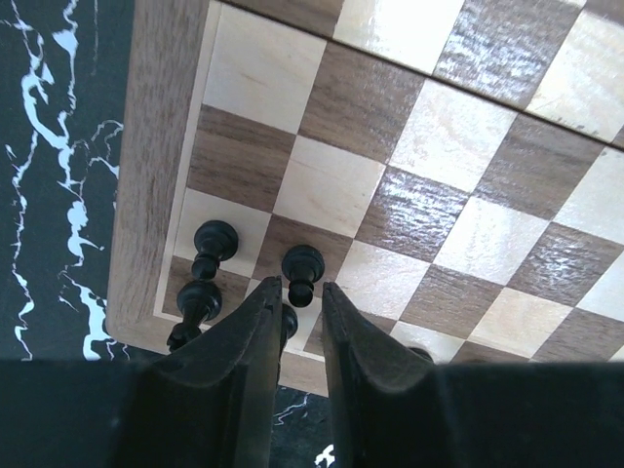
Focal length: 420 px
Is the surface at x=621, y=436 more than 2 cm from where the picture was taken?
yes
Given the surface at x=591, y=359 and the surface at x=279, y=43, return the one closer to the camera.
the surface at x=279, y=43
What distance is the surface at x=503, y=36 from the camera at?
11.7 cm
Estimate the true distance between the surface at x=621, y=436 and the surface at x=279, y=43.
11.7 cm
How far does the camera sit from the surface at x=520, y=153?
13.3 cm
